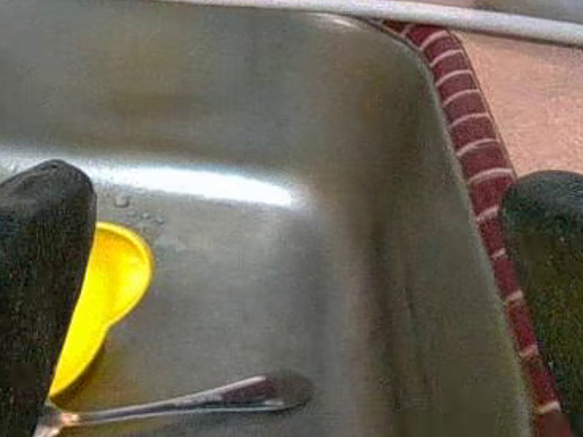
Based on this photo, what's the distance between pixel column 342, row 67 and pixel column 111, row 259, in cm? around 16.7 cm
How far away from the viewer does pixel column 111, row 259 sit, in cm? around 31.9 cm
Give the depth of pixel column 458, row 291 relative to the camera. Use cm. around 24.6 cm
Estimate, in the real 3D scene, the distance from pixel column 297, row 158 to pixel column 216, row 140. Use cm. around 5.5 cm
